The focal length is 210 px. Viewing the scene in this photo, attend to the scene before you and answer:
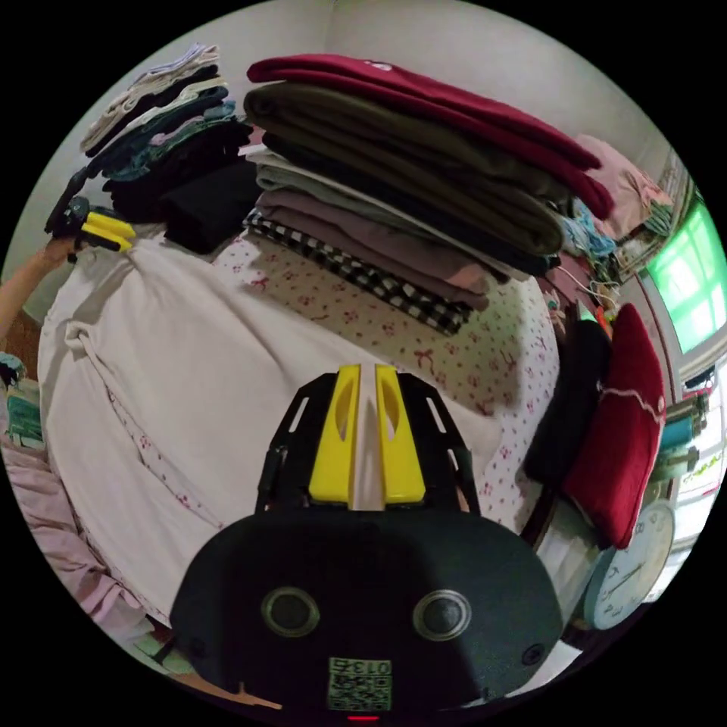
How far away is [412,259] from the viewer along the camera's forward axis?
0.27 metres

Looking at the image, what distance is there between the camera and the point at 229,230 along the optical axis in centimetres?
32.1

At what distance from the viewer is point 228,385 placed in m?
0.26

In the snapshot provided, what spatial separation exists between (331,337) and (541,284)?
0.81m

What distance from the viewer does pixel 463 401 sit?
11.97 inches

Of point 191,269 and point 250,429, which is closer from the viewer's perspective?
point 250,429

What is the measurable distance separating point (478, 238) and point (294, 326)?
0.28 m

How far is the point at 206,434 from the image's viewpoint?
9.26 inches

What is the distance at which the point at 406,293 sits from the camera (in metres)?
0.33

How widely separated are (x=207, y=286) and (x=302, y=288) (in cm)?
18.5

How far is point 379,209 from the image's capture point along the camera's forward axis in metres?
0.24

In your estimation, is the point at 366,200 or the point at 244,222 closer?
the point at 366,200

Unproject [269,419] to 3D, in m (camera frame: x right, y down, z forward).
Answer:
(-0.126, 0.066, 0.257)

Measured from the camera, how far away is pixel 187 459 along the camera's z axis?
0.22m

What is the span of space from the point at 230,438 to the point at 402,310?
1.051ft

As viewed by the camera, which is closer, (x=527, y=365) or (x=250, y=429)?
(x=250, y=429)

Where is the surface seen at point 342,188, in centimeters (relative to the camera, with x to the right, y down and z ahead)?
(-3.0, -24.0, 22.2)

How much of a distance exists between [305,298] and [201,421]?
0.796 feet

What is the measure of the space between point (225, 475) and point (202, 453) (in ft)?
0.15

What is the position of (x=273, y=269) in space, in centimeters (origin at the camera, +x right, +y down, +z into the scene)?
(-16.3, -17.6, 33.5)

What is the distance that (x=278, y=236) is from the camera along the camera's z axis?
0.33m
